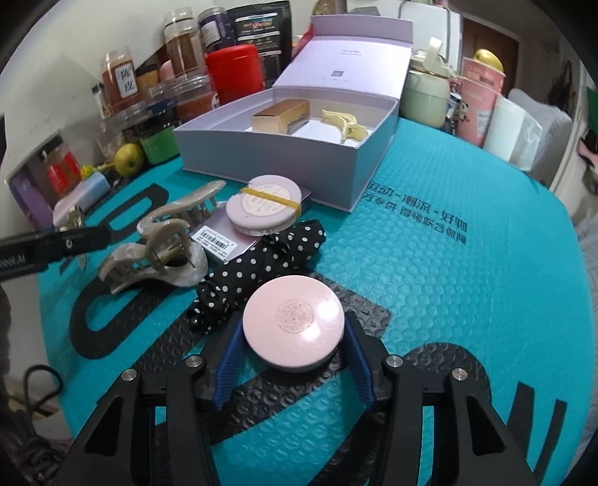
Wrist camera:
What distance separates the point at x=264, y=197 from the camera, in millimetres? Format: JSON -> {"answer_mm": 156}
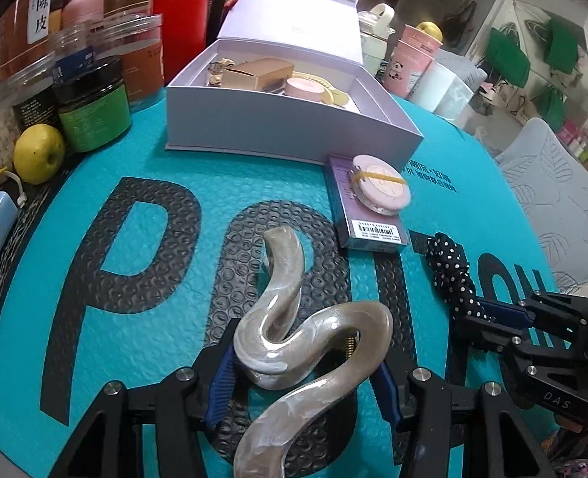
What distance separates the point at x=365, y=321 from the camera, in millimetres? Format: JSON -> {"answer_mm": 90}
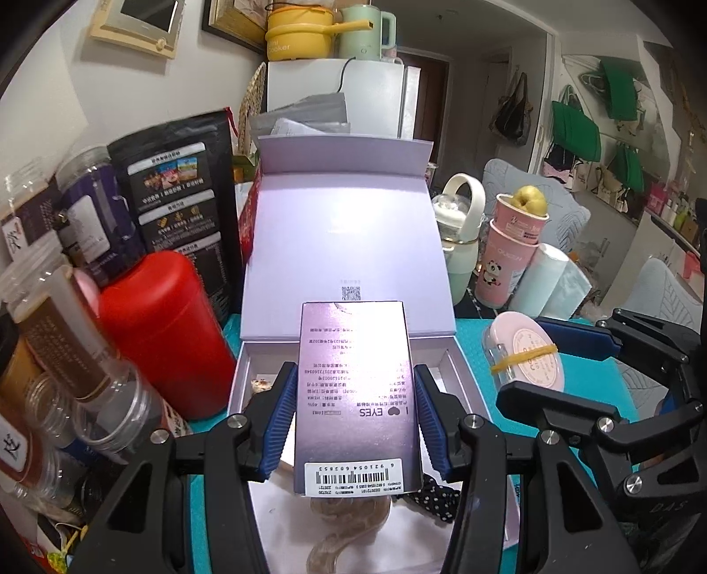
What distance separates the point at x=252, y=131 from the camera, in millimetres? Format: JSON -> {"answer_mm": 434}
